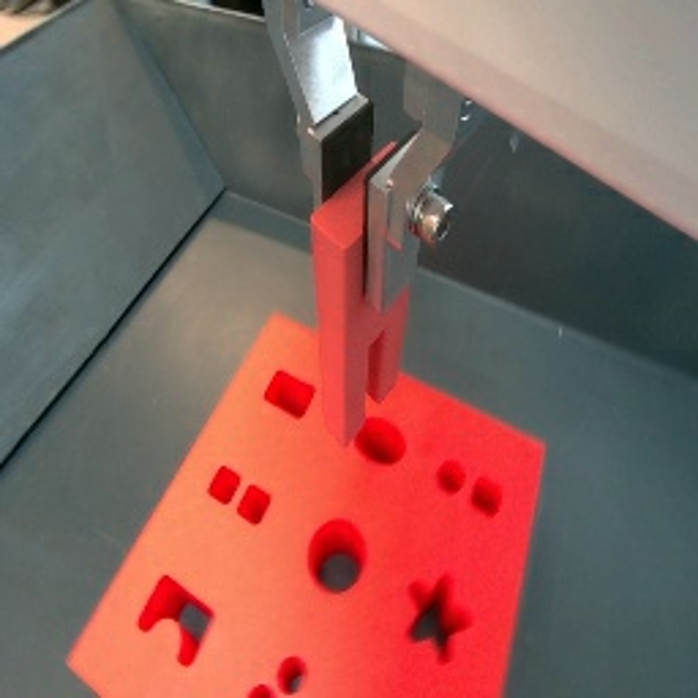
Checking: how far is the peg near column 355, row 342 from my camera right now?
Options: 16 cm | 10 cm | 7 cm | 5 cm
16 cm
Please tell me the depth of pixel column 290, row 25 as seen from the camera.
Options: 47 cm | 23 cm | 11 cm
11 cm
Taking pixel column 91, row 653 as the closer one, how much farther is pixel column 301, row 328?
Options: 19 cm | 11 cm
11 cm
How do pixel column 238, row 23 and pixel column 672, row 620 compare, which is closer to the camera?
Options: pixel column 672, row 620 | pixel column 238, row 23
pixel column 672, row 620
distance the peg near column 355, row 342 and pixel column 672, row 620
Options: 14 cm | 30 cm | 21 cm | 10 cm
30 cm
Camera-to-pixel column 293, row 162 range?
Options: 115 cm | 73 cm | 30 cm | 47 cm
47 cm
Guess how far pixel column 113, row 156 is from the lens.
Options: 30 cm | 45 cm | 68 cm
45 cm
